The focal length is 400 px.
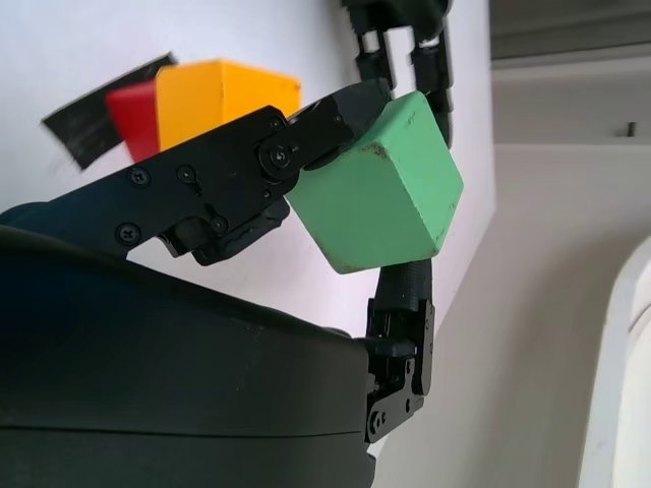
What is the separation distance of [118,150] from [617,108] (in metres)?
1.720

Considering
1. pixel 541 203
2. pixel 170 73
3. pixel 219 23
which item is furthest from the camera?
pixel 541 203

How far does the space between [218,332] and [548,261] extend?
1.126 meters

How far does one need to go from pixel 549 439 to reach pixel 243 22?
2.951ft

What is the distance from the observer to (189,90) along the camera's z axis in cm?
17.3

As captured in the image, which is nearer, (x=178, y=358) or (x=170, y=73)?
(x=178, y=358)

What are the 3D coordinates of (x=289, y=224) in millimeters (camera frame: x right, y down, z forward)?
(-40, -19, 356)

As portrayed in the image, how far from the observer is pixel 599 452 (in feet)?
1.924

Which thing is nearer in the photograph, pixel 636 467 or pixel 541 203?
pixel 636 467

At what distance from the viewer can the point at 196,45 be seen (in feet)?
0.829

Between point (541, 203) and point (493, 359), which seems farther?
point (541, 203)

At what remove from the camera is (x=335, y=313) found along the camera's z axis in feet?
1.462

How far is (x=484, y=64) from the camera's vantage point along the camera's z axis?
27.95 inches

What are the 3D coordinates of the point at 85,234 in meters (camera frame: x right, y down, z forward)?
(-0.041, -0.002, 0.066)

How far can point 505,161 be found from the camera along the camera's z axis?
129.9cm

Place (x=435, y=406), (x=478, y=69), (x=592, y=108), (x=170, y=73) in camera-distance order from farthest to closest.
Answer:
(x=592, y=108), (x=435, y=406), (x=478, y=69), (x=170, y=73)

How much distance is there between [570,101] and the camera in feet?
5.060

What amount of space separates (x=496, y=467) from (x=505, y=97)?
1.455 meters

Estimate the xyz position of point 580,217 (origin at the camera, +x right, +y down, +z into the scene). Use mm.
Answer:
(674, -77, 1085)

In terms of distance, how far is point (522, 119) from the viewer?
1510 mm

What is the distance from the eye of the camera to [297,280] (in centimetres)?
37.9

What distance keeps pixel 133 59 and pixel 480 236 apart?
79.4 cm

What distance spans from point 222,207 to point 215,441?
4.4 cm
